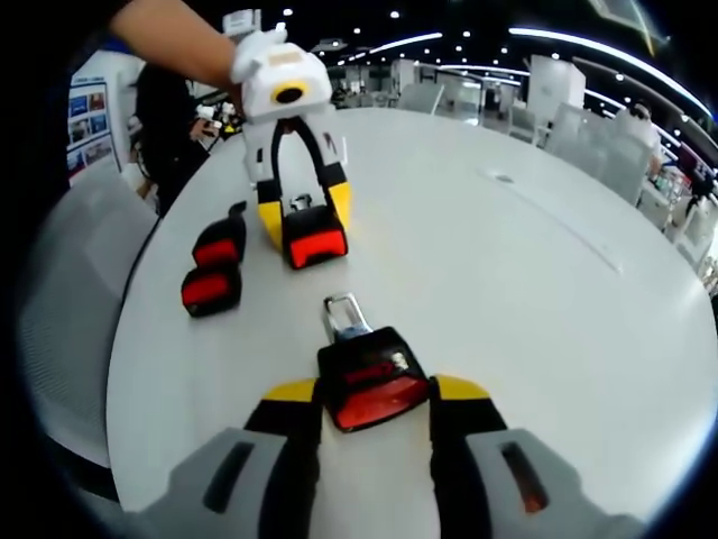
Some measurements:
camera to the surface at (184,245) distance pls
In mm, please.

Around 250 millimeters.

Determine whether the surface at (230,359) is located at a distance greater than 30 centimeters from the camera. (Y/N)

N

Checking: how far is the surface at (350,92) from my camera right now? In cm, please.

467.9 centimeters or so.

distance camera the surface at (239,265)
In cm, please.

The camera is 20.9 centimeters from the surface at (239,265).

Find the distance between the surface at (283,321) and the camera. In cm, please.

That's 16.4 centimeters.

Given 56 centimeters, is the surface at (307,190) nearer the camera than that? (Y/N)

Y

